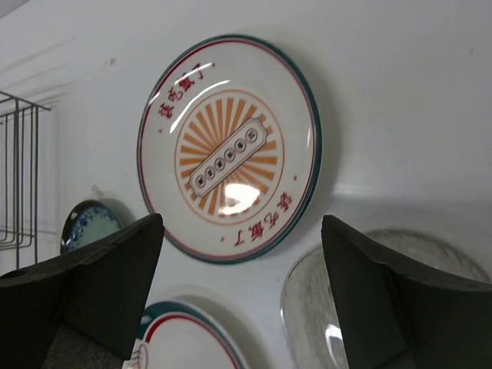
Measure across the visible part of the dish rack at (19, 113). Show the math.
Real span ≈ 24.5 cm
Edge pixels: (24, 99), (24, 247)
Span in the image = 247 - 99 = 148 px
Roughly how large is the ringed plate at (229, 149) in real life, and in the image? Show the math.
Real span ≈ 19.5 cm
Edge pixels: (229, 35), (229, 263)
Span in the image = 263 - 35 = 228 px
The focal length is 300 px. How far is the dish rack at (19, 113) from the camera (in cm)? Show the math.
Distance from the camera = focal length * real span / span in the image = 300 * 24.5 / 148 = 49.7 cm
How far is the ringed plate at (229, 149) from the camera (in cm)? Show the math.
Distance from the camera = focal length * real span / span in the image = 300 * 19.5 / 228 = 25.7 cm
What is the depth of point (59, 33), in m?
0.444
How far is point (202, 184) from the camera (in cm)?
29.8
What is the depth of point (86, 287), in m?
0.081
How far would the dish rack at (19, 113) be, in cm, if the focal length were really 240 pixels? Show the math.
Distance from the camera = focal length * real span / span in the image = 240 * 24.5 / 148 = 39.7 cm
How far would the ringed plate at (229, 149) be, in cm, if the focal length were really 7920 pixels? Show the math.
Distance from the camera = focal length * real span / span in the image = 7920 * 19.5 / 228 = 677.4 cm
